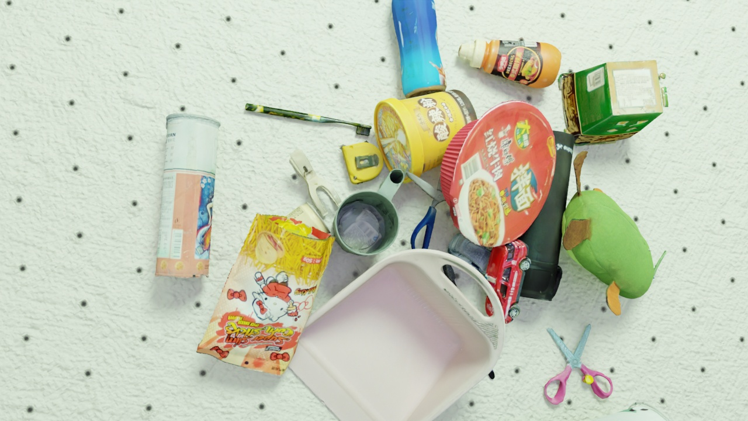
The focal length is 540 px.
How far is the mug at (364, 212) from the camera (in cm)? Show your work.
Opposite edges: (390, 171), (389, 246)
True span parallel to the image plane ≈ 10.2 cm
Apparent span = √((390 - 389)² + (246 - 171)²) = 75 px
Depth = focal length · true span / apparent span = 540 · 10.2 / 75 = 73.4 cm
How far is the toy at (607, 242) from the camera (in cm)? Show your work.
Opposite edges: (572, 165), (656, 272)
True span parallel to the image plane ≈ 19.1 cm
Apparent span = √((656 - 572)² + (272 - 165)²) = 136 px
Depth = focal length · true span / apparent span = 540 · 19.1 / 136 = 75.8 cm
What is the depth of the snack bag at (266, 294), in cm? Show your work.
Opposite edges: (297, 220), (237, 365)
True span parallel to the image plane ≈ 20.2 cm
Apparent span = √((297 - 237)² + (365 - 220)²) = 157 px
Depth = focal length · true span / apparent span = 540 · 20.2 / 157 = 69.5 cm
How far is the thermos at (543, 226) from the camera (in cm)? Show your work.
Opposite edges: (554, 131), (538, 299)
True span parallel to the image plane ≈ 25.0 cm
Apparent span = √((554 - 538)² + (299 - 131)²) = 169 px
Depth = focal length · true span / apparent span = 540 · 25.0 / 169 = 79.9 cm
